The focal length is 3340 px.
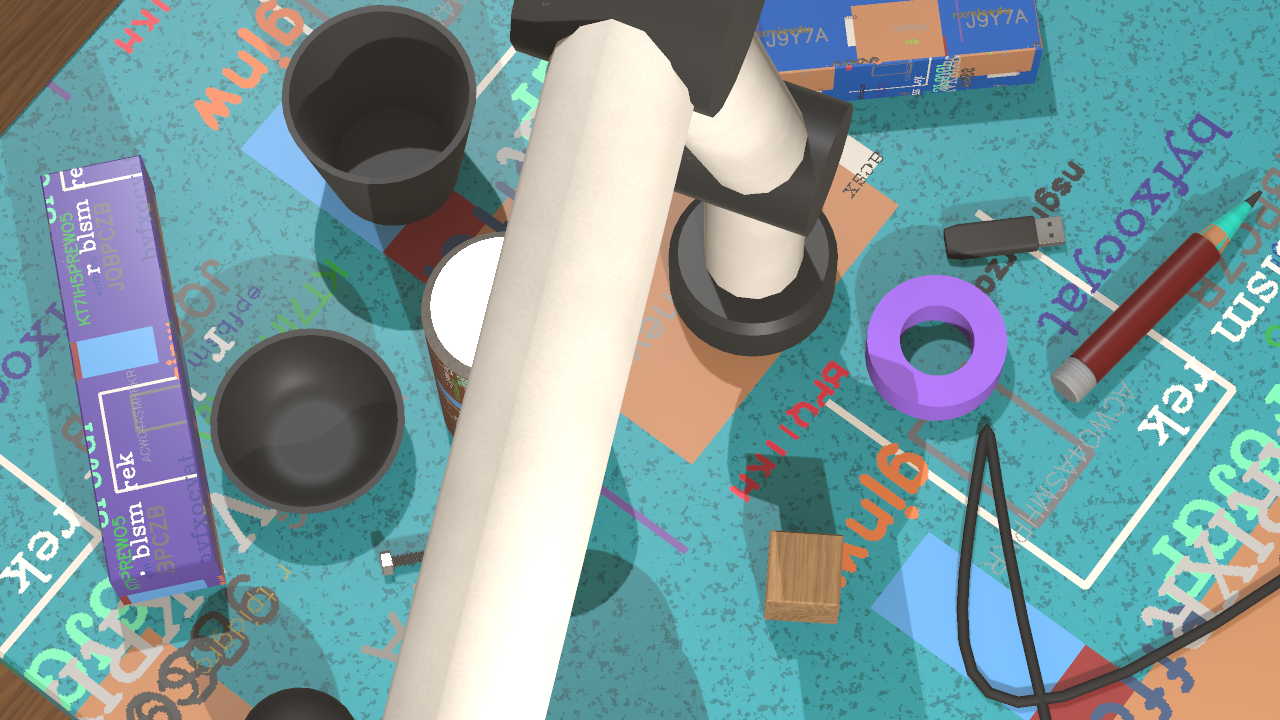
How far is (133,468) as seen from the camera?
139.5 cm

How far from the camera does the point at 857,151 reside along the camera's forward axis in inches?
58.21

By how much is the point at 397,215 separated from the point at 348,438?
100 mm

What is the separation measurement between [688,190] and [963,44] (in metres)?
0.202

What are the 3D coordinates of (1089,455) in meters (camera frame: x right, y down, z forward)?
(0.193, 0.041, 1.431)

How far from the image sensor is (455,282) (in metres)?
1.331

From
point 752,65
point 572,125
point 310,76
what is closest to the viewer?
point 572,125

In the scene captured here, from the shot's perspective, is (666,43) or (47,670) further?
(47,670)

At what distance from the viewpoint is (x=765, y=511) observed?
4.674 ft

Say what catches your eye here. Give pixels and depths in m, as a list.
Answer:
- marker (1147, 305): 1.435 m
- bolt (398, 560): 1.413 m

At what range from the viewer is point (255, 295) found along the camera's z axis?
1.461m

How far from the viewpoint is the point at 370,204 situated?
143.2cm

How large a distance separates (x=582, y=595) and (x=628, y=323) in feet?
1.695

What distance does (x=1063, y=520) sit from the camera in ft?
4.663

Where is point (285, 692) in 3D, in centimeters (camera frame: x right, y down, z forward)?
(-14.4, 13.5, 136.1)

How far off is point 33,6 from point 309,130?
0.893m

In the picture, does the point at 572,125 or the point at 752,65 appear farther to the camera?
the point at 752,65

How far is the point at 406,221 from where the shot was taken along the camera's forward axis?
57.67 inches
